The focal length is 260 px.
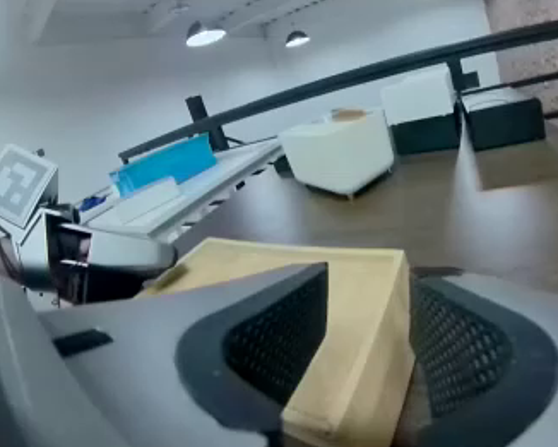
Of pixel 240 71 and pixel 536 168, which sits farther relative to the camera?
pixel 240 71

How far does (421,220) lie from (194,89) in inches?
209.47

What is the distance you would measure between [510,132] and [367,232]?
33.9cm

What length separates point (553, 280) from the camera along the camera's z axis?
5.90 inches

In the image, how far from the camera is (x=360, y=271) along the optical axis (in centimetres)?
20.2

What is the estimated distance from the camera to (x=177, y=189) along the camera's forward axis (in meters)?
0.939

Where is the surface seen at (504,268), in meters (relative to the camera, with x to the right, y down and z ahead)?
(0.204, 0.058, 0.192)

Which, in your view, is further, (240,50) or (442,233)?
(240,50)

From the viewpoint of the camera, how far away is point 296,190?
1.972ft

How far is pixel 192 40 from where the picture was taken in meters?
3.028

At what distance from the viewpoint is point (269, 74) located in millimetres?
5888

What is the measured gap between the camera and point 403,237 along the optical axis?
308 millimetres

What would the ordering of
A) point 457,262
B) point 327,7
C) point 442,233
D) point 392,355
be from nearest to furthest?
point 392,355 → point 457,262 → point 442,233 → point 327,7

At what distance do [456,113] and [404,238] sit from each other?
361 millimetres

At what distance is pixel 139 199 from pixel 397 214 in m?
0.841

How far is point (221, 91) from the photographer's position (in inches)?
199.47

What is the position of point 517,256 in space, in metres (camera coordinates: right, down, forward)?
(0.224, 0.050, 0.190)

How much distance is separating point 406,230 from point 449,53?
95.0 cm

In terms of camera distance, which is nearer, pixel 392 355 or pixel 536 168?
pixel 392 355

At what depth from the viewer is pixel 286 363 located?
98mm

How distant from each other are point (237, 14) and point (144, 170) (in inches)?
208.57

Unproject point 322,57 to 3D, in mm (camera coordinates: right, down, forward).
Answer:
(795, -3674, 4967)

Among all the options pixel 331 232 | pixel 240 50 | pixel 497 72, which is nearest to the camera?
pixel 331 232
